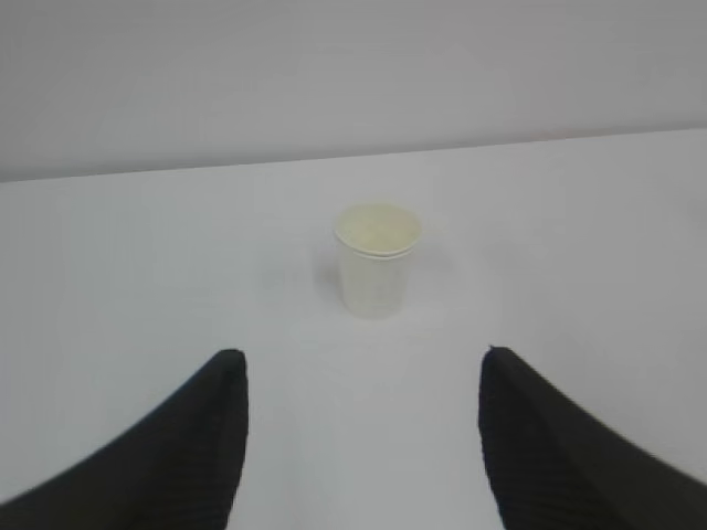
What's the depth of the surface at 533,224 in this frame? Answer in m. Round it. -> 0.58 m
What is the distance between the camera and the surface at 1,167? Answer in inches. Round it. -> 25 in
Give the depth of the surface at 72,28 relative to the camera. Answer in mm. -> 546 mm
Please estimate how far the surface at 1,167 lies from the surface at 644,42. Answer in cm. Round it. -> 78 cm
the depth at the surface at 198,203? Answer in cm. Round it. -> 60 cm
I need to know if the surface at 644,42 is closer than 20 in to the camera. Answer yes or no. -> no
